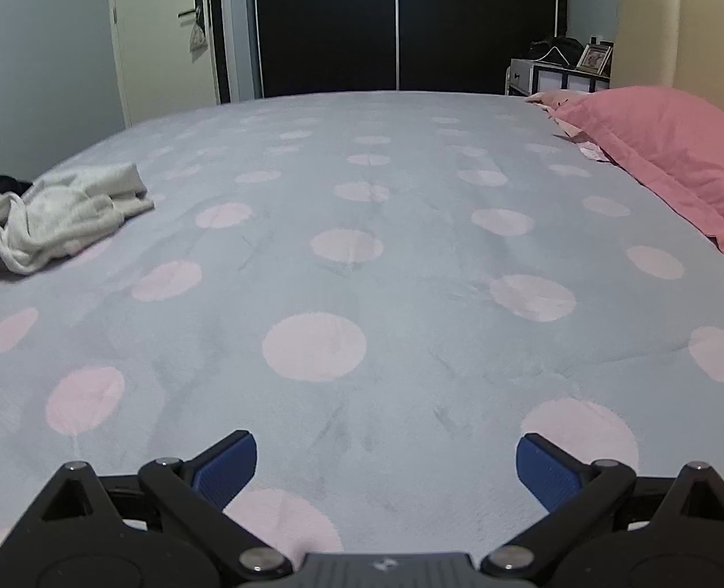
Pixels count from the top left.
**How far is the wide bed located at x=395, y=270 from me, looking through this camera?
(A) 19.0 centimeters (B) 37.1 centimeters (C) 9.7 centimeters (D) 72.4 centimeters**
B

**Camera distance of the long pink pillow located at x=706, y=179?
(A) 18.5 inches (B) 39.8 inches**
A

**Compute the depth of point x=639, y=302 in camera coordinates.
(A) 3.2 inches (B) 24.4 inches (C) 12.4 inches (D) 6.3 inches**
C

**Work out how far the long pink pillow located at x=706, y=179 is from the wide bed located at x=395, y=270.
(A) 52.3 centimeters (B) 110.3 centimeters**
A

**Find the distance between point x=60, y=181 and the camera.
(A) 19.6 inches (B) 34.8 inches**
A

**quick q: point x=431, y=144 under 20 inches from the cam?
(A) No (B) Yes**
A

